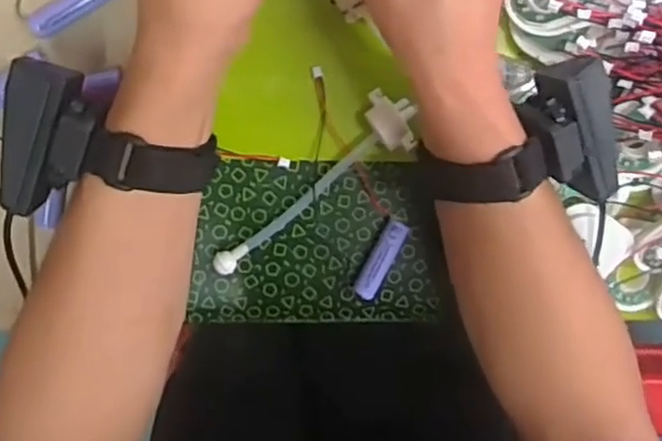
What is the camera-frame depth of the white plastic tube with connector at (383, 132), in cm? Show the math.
Edges: (397, 100), (230, 274)
Real size parallel to the image plane ≈ 13.9 cm
Apparent size = √((397 - 230)² + (274 - 100)²) = 241 px
Focal length ≈ 660 px
Distance = focal length · real size / apparent size = 660 · 13.9 / 241 = 38.1 cm
